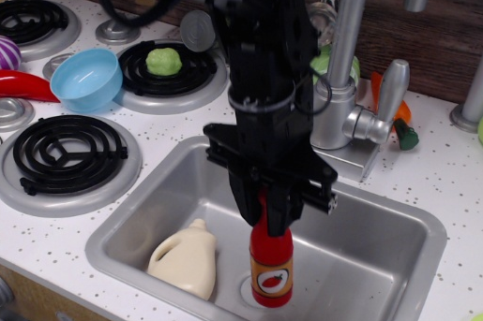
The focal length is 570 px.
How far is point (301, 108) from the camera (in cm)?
35.2
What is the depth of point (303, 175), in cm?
34.6
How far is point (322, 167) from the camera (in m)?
0.35
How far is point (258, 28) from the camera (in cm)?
31.8
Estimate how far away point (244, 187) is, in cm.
38.8
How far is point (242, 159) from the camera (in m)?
0.38
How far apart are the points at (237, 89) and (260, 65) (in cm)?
2.5
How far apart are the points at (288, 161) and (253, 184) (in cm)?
5.1
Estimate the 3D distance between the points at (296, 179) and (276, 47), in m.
0.09
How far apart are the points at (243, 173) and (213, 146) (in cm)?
3.4
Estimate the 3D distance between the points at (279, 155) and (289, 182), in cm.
2.0
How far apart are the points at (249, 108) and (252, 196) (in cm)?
9.4
